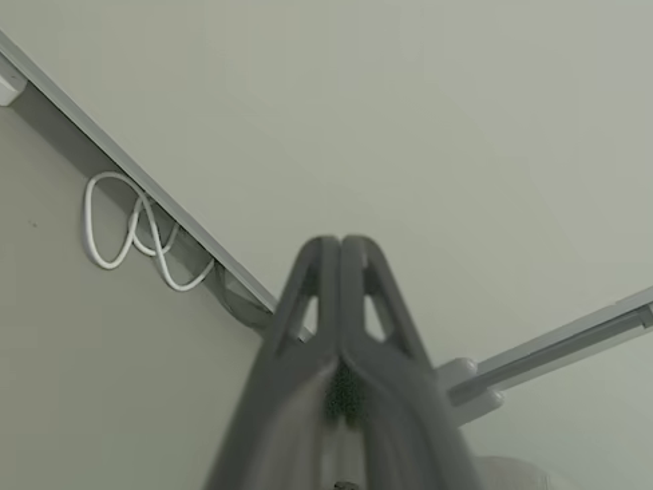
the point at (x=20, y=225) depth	72.4 centimetres
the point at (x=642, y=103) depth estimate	70.4 centimetres
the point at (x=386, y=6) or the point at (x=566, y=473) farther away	the point at (x=566, y=473)
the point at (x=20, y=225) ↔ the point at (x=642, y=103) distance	70.2 centimetres
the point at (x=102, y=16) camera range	70.4 centimetres
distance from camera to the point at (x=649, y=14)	64.5 centimetres
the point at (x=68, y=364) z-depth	69.4 centimetres
